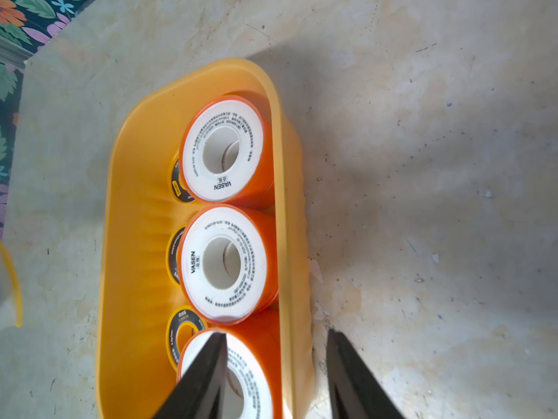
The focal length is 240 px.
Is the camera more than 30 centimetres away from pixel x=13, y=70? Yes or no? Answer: yes
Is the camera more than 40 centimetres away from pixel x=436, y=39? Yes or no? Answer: no
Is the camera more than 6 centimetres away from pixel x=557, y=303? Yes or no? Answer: yes
